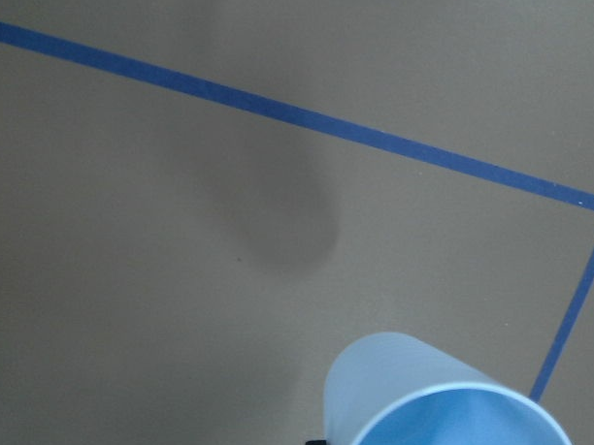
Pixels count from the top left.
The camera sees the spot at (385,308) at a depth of 296 mm.
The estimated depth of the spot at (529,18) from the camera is 262 mm.
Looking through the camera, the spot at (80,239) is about 262 mm away.
